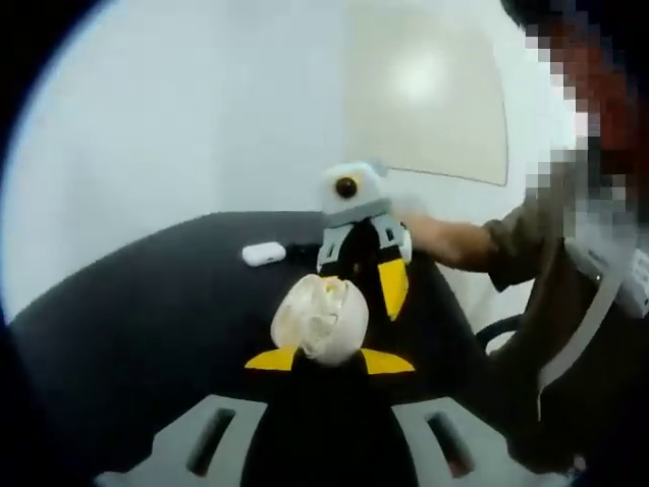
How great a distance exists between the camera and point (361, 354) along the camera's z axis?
4.02 inches

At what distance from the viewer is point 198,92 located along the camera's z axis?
1.669 ft

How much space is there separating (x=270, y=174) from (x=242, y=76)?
0.410 metres

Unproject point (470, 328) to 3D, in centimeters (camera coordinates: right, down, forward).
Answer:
(12.6, 7.3, 14.5)

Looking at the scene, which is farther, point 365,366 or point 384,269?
point 384,269

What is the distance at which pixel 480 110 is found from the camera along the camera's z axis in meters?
0.464

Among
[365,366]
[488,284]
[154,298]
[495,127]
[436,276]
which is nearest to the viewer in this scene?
[365,366]

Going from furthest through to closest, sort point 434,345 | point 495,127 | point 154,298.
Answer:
point 495,127, point 154,298, point 434,345

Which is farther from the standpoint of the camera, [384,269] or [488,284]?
[488,284]

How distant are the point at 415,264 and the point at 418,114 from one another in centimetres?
52.2

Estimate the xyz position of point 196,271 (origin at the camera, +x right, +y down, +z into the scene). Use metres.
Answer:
(-0.177, 0.037, 0.258)

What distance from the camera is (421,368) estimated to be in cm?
11.4

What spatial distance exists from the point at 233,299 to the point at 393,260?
0.157m

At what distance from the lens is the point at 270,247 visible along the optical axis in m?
0.289

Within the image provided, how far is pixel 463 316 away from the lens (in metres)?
0.161

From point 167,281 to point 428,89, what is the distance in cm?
79.8

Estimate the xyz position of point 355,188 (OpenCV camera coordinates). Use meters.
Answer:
(0.031, -0.055, 0.212)

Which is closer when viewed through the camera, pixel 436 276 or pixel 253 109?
pixel 436 276

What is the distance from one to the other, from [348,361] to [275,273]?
0.170 m

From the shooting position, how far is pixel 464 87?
17.65 inches

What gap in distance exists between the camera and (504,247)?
0.252m

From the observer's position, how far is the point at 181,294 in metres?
0.199

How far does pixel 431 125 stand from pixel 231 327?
27.71 inches
